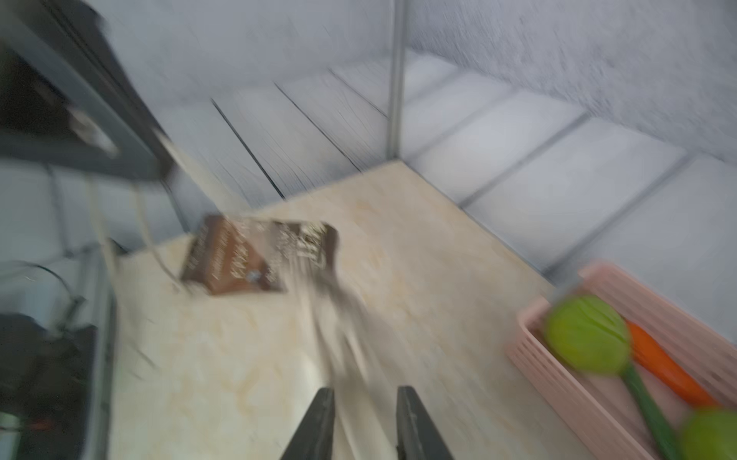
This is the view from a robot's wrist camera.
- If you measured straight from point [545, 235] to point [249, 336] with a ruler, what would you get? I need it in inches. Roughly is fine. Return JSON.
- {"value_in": 21}
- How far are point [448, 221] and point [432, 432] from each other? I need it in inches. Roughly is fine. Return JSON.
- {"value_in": 21}
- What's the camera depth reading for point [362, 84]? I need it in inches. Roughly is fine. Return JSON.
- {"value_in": 29}
